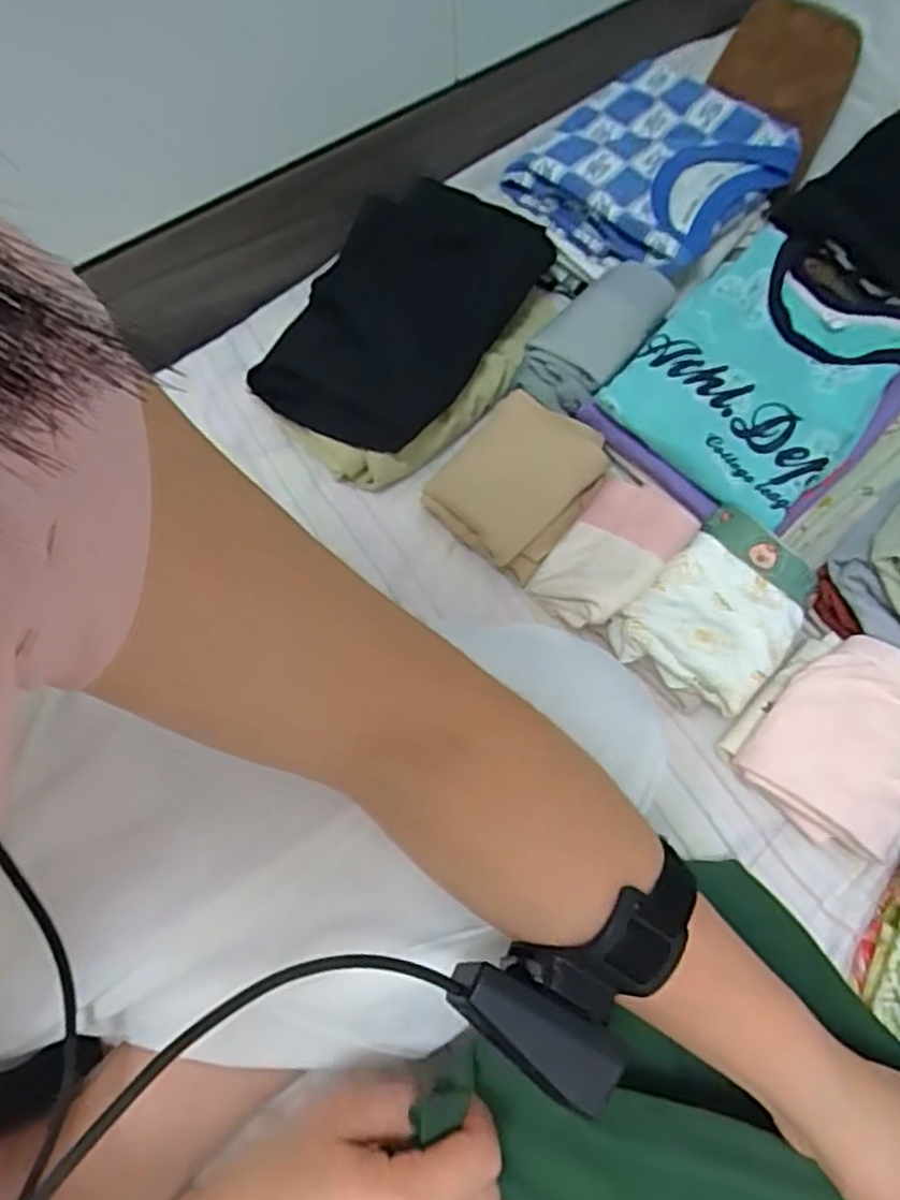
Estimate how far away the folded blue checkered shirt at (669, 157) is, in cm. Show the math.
Edge pixels: (569, 262), (752, 106)
Real size ~ 18.7 cm
Size in the image = sqrt((752 - 569)**2 + (262 - 106)**2) = 240 px
Focal length ~ 770 px
Depth = focal length * real size / size in the image = 770 * 18.7 / 240 = 60.0 cm
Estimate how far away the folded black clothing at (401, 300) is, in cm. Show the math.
Edge pixels: (479, 198), (315, 434)
Real size ~ 21.0 cm
Size in the image = sqrt((479 - 315)**2 + (434 - 198)**2) = 287 px
Depth = focal length * real size / size in the image = 770 * 21.0 / 287 = 56.3 cm
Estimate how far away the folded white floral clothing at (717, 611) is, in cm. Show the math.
Edge pixels: (760, 572), (663, 683)
Real size ~ 9.0 cm
Size in the image = sqrt((760 - 663)**2 + (683 - 572)**2) = 147 px
Depth = focal length * real size / size in the image = 770 * 9.0 / 147 = 47.1 cm
